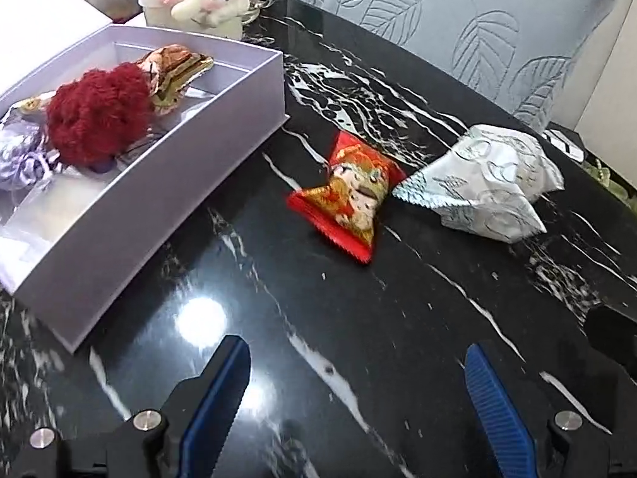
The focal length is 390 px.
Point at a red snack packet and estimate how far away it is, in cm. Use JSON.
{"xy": [343, 208], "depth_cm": 20.1}
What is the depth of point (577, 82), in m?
1.291
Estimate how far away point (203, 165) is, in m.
0.216
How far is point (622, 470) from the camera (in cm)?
5.5
